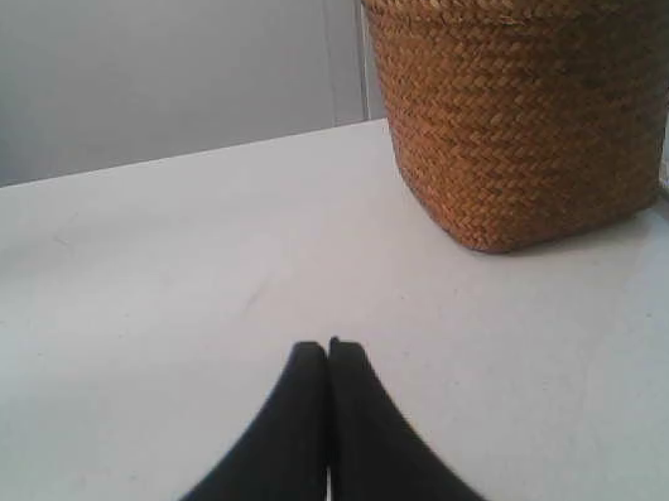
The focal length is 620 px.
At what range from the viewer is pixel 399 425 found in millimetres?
88

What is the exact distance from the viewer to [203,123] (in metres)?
1.026

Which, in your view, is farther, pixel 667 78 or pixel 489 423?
pixel 667 78

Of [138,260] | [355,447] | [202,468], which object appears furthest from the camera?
[138,260]

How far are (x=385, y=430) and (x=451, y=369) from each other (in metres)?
0.300

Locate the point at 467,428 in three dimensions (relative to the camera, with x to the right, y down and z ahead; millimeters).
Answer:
(70, 93, 336)

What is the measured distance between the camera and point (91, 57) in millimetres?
936

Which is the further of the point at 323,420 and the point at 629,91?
the point at 629,91

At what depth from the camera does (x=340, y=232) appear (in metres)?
0.528

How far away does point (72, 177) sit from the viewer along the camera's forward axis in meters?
0.697

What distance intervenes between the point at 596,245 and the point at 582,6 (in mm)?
188

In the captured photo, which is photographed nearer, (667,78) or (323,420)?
(323,420)

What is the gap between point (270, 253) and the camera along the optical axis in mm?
510

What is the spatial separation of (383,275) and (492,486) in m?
0.189

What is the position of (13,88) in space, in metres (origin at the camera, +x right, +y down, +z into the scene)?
(-0.489, -0.246, 0.932)

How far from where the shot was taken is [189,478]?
0.324m

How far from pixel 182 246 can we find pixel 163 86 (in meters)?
0.539

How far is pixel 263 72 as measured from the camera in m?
1.008

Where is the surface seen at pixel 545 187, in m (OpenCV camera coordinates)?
(0.147, -0.044, 0.436)

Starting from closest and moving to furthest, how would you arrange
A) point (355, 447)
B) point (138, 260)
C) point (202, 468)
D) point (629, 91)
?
point (355, 447), point (202, 468), point (629, 91), point (138, 260)

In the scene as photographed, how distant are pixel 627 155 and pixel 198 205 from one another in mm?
375

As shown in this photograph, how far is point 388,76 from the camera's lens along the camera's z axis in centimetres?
46.1

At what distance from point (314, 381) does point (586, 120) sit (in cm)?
36.6
